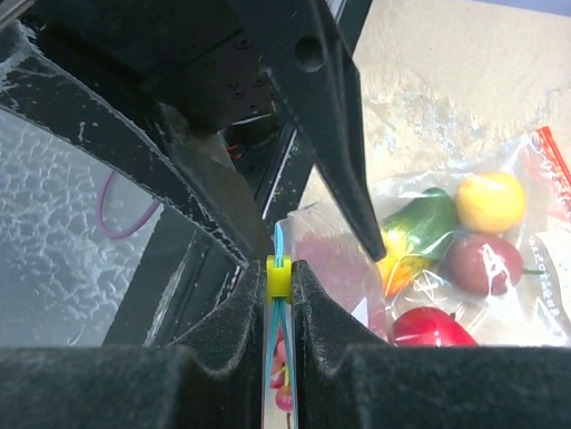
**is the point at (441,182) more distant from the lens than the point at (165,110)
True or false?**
true

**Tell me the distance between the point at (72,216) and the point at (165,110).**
41.8 cm

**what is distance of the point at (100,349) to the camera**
3.4 cm

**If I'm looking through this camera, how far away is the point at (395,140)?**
49.8 cm

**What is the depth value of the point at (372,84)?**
52.6 cm

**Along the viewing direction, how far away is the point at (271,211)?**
49.6 cm

